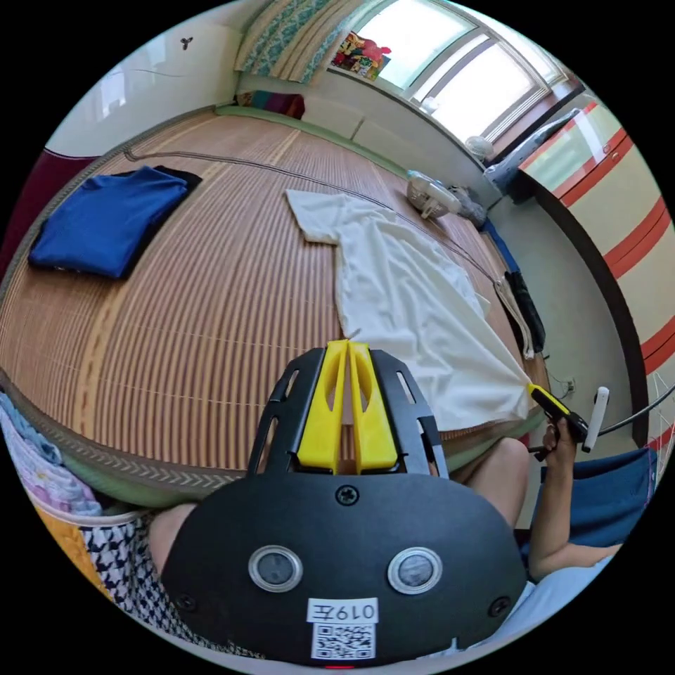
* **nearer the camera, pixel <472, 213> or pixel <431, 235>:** Pixel <431, 235>.
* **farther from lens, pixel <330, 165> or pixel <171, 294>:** Pixel <330, 165>.
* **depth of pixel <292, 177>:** 512 mm.
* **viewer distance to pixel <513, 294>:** 827 mm.
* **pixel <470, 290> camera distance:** 655 mm.
